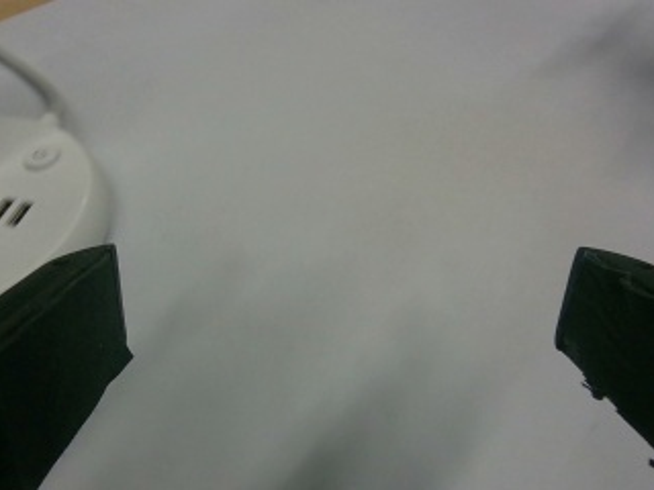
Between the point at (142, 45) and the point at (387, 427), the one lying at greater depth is the point at (142, 45).
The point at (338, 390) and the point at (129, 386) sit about 3 in from each other.
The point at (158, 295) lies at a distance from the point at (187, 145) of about 4 in.
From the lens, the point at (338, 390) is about 7 in away.
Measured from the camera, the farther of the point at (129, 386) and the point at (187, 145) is the point at (187, 145).
